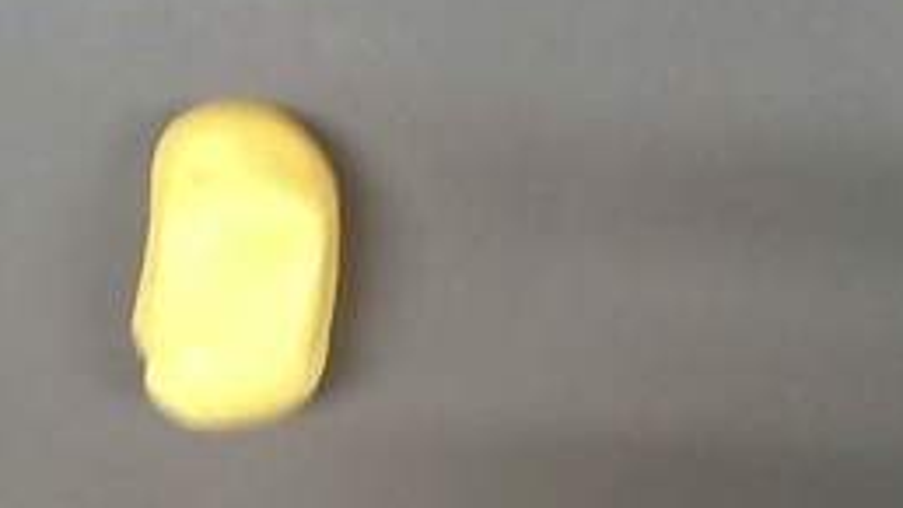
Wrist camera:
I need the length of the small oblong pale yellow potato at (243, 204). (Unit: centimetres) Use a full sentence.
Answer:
The true length of the small oblong pale yellow potato at (243, 204), not its pixel size, is 9.1 cm.
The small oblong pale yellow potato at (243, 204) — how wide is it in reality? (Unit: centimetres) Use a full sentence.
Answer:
The physical width of the small oblong pale yellow potato at (243, 204) comes out to 5.3 cm.
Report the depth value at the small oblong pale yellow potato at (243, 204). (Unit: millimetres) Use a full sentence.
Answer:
The distance between the lens and the small oblong pale yellow potato at (243, 204) is 369 mm.
